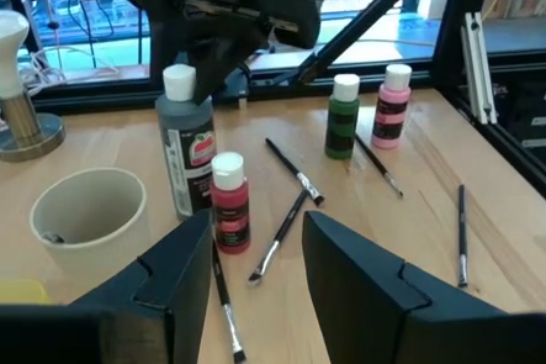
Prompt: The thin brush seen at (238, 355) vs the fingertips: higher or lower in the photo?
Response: In the photo, the thin brush seen at (238, 355) appears lower than the fingertips.

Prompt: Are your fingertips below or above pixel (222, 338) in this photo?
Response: In the photo, the fingertips are above pixel (222, 338).

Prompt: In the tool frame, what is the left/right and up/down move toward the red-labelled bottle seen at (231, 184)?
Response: Shift 1 mm left and 78 mm down.

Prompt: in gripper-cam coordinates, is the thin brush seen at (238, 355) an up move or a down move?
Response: Move down in the image.

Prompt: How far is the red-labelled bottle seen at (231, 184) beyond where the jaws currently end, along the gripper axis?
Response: Roughly 207 mm ahead of the tips.

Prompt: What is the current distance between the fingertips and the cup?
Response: Close to 251 mm.

